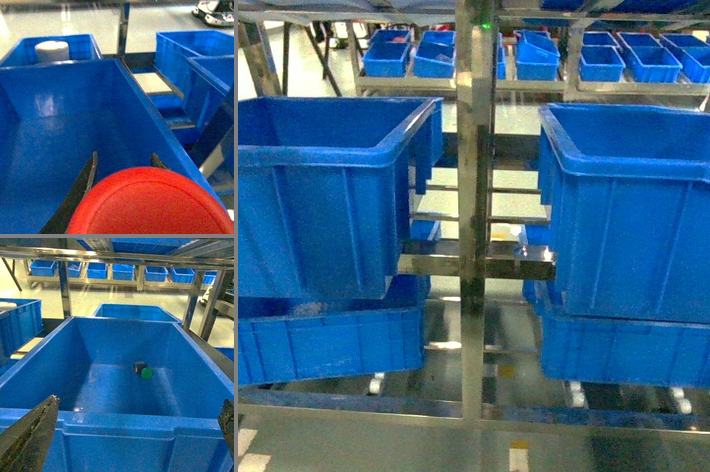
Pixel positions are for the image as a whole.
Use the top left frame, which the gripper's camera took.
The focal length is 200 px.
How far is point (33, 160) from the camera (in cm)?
49.1
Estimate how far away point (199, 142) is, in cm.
34.4
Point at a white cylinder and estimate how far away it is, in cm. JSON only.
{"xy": [51, 50], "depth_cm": 80.9}
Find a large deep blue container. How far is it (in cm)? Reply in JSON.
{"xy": [18, 146], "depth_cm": 52.7}
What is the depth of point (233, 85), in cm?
26.6
